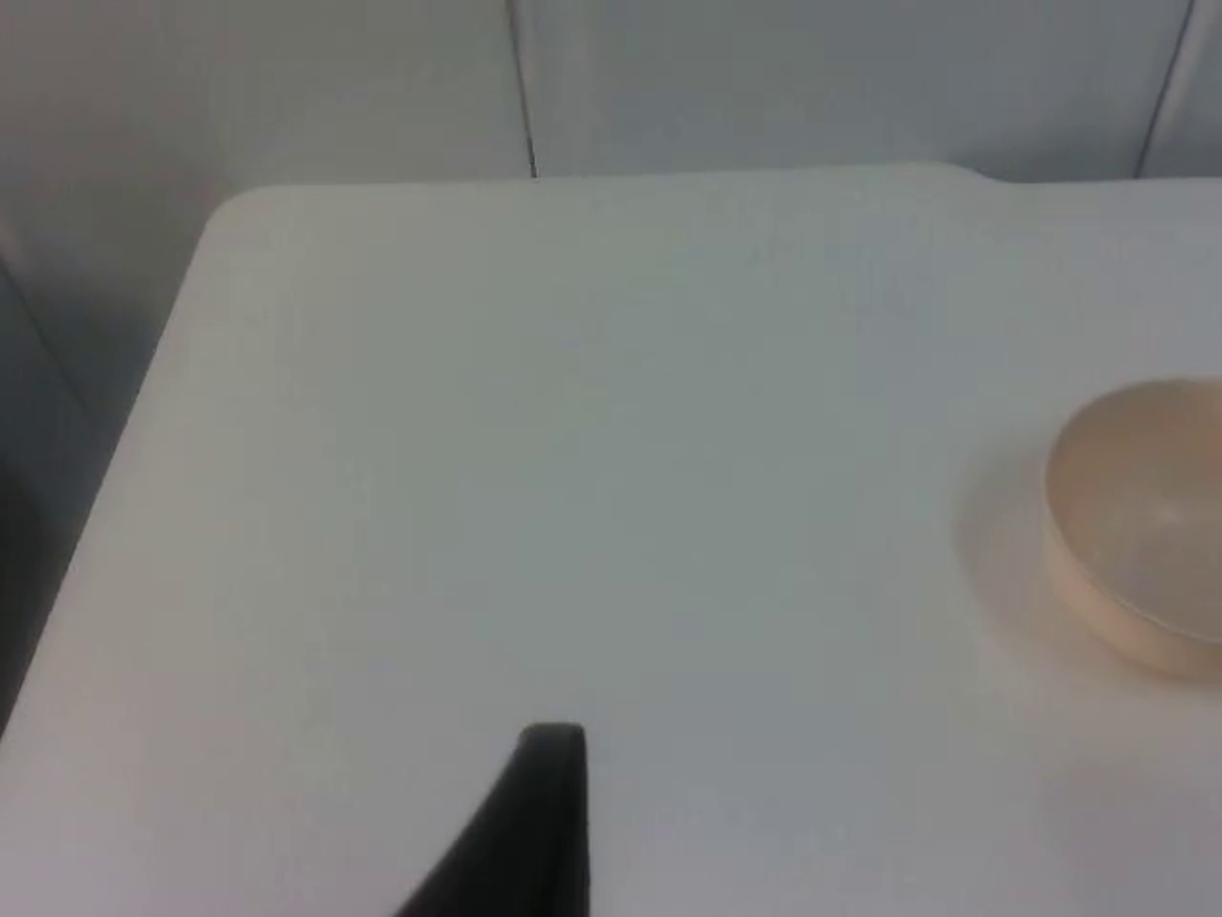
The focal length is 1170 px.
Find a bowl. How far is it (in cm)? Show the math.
Position in the image: (1146, 526)
Opposite edges: (1132, 384), (1132, 660)
Apparent size = 660 - 384 = 276 px
Physical size ≈ 12.7 cm
Depth = focal length · physical size / apparent size = 1170 · 12.7 / 276 = 53.8 cm
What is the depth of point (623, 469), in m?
0.612
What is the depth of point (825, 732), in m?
0.507
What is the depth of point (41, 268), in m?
0.840
